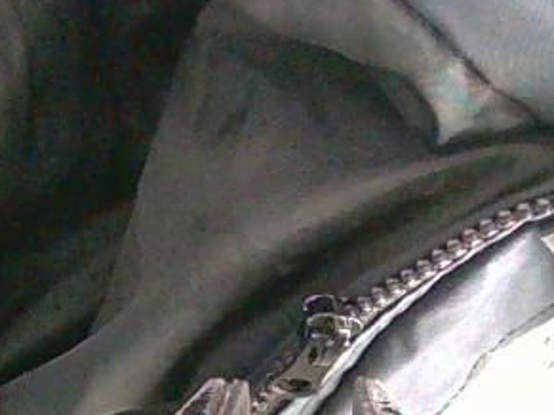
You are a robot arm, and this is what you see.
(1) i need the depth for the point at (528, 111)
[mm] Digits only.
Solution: 129
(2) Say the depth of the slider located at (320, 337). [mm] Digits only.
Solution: 136
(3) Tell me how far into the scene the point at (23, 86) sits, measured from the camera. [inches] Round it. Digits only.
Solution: 9
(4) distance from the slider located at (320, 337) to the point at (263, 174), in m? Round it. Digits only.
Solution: 0.04
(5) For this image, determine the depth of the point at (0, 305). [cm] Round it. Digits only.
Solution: 24
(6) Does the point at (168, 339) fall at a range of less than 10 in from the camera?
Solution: Yes
